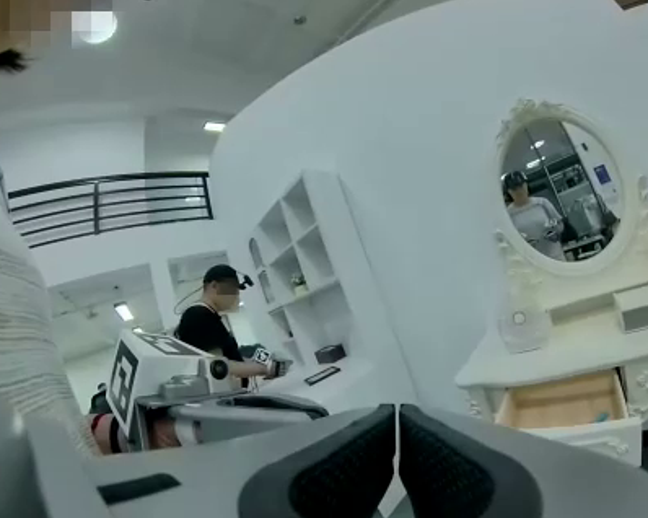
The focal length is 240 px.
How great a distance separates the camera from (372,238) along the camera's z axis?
1378mm

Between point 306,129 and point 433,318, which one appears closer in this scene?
point 433,318

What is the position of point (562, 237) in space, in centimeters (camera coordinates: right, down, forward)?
(88.4, -11.1, 65.2)

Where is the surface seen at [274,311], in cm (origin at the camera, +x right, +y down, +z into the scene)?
(-38.9, 39.9, 190.7)

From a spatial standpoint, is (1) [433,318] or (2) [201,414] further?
(1) [433,318]

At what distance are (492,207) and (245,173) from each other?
2334 mm

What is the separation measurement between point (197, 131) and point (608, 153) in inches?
177.94

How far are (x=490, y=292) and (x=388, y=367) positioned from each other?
675 millimetres

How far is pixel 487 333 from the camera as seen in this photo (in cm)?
88.8

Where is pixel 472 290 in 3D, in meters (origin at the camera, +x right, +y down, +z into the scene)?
(0.662, 0.137, 0.957)

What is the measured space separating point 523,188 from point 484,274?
16.02 inches

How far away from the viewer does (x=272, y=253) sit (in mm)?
1834

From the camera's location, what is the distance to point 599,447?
18.1 cm

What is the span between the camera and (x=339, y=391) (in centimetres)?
103.1

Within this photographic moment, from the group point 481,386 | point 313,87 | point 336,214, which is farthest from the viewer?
point 313,87

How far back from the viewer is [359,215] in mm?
1437

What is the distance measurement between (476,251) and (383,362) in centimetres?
75.0

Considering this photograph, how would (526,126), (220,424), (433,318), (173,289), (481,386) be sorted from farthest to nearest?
(173,289) → (433,318) → (526,126) → (481,386) → (220,424)

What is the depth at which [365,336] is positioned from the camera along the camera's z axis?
3.985 ft

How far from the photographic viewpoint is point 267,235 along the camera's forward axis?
188.6 centimetres

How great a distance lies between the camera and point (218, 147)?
310.7cm

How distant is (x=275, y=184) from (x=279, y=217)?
0.463 meters

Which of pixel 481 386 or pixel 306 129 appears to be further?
pixel 306 129
